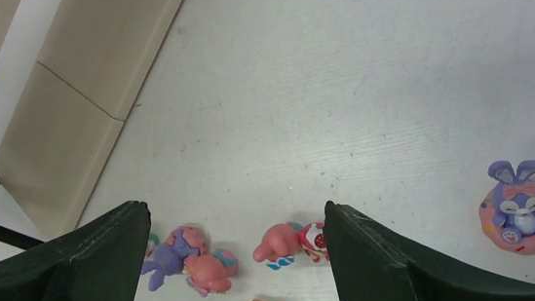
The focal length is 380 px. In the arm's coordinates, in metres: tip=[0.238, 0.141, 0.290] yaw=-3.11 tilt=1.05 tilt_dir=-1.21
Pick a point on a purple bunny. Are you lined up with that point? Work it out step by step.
Purple bunny: pixel (518, 201)
Spot straight below the gripper: (369, 182)
Error right in the picture ≈ 0.123 m
Error up in the picture ≈ -0.013 m
Picture right, in the arm's axes = (cos(yaw), sin(yaw)) = (cos(-3.11), sin(-3.11)) = (-1.000, -0.032)
Picture up, in the arm's axes = (-sin(yaw), cos(yaw)) = (0.032, -1.000)
Move = error right × picture right + error up × picture up = 0.123 × (-1.000, -0.032) + (-0.013) × (0.032, -1.000) = (-0.123, 0.009) m
New position = tip + move = (0.238, 0.141) + (-0.123, 0.009) = (0.115, 0.150) m
Length of the move = √((-0.123)² + 0.009²) = 0.123 m
Lined up (within 0.02 m)? 0.123 ≥ 0.02, so no
